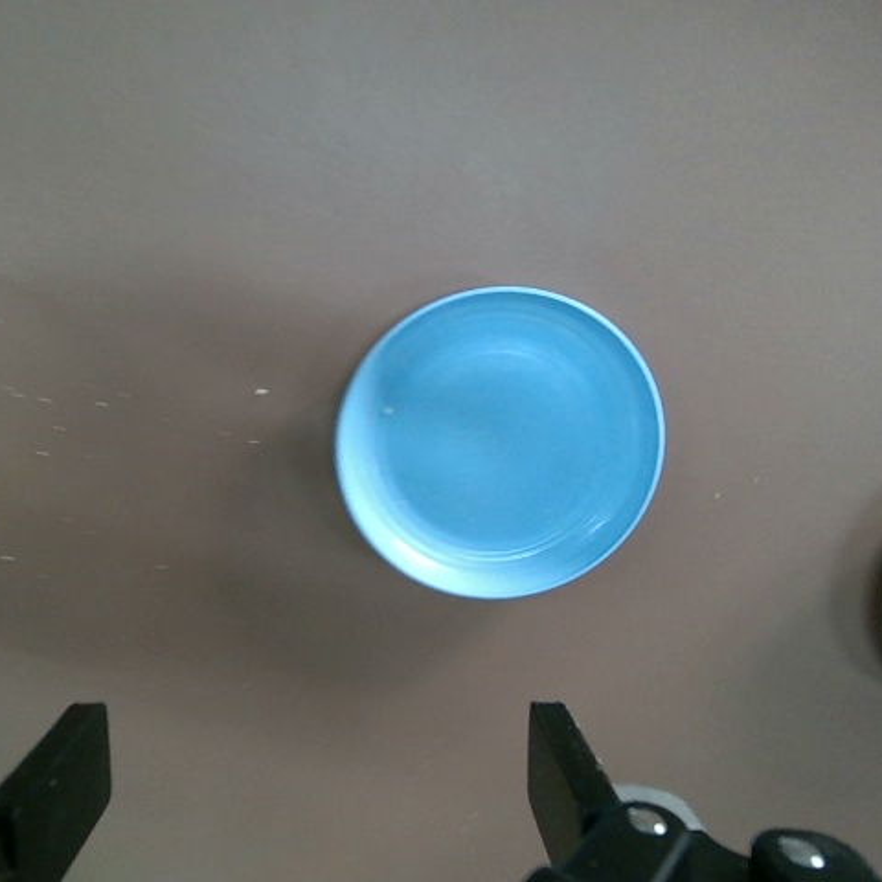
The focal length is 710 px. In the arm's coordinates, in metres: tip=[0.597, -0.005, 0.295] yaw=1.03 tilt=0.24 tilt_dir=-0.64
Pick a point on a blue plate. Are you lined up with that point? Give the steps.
Blue plate: pixel (500, 430)
Going straight down, the gripper lands at: (359, 402)
Error right in the picture ≈ 0.088 m
Error up in the picture ≈ -0.023 m
Picture right, in the arm's axes = (cos(yaw), sin(yaw)) = (cos(1.03), sin(1.03)) = (0.515, 0.857)
Picture up, in the arm's axes = (-sin(yaw), cos(yaw)) = (-0.857, 0.515)
Move = error right × picture right + error up × picture up = 0.088 × (0.515, 0.857) + (-0.023) × (-0.857, 0.515) = (0.065, 0.064) m
Target = tip + move = (0.597, -0.005) + (0.065, 0.064) = (0.662, 0.059) m
Length of the move = √(0.065² + 0.064²) = 0.091 m
Lined up (within 0.02 m)? 0.091 ≥ 0.02, so no
